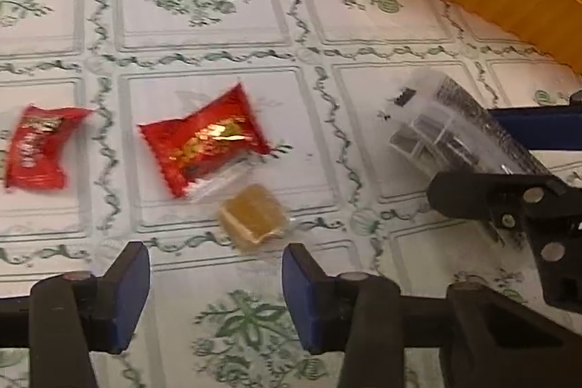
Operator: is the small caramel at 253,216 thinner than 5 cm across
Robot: yes
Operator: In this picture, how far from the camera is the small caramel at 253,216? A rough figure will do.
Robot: Somewhere near 7 in.
